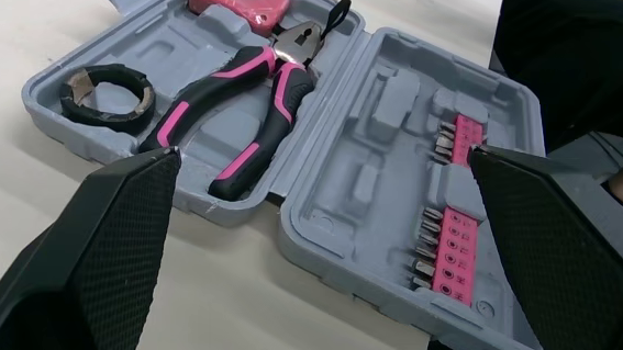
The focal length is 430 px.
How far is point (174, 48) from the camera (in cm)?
25.2
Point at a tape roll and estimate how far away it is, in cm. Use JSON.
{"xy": [85, 80], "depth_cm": 20.9}
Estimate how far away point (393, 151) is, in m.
0.234
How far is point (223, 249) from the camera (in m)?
0.180
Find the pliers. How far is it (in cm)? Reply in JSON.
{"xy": [285, 60], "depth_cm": 25.6}
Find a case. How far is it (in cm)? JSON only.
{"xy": [353, 177], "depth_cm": 21.3}
